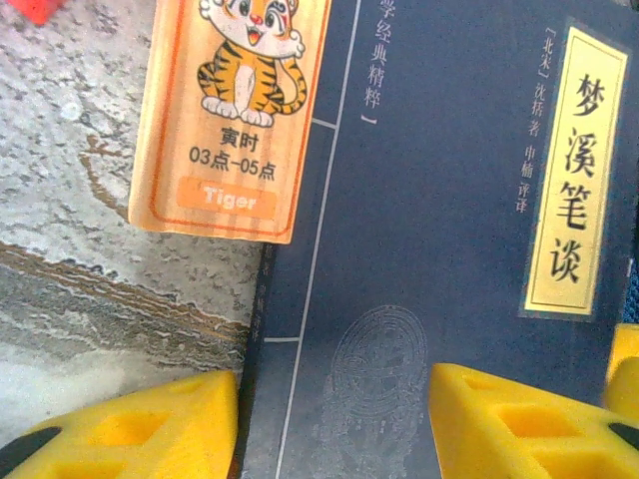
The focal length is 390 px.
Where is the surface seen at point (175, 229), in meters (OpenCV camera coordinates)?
(-0.025, -0.002, 0.066)

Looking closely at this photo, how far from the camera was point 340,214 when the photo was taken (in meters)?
0.091

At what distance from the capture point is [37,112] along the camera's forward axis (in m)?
0.064

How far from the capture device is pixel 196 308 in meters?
0.085

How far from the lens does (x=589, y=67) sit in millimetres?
128

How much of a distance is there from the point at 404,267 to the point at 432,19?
0.063 metres

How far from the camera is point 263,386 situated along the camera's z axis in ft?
0.291

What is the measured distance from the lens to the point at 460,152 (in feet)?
0.351

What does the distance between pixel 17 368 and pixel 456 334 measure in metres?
0.104

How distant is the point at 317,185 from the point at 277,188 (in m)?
0.014

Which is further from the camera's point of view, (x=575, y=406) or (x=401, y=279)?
(x=401, y=279)

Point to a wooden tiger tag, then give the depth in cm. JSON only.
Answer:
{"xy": [231, 111], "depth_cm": 6.8}

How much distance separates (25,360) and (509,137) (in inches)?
5.05

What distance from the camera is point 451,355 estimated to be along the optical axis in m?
0.115

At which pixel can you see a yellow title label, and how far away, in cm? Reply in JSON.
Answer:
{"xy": [579, 170], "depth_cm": 13.0}

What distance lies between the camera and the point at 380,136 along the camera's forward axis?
0.308ft

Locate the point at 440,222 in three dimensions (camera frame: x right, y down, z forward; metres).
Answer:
(0.032, -0.005, 0.107)

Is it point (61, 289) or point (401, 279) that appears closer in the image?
point (61, 289)

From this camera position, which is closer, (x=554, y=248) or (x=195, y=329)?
(x=195, y=329)
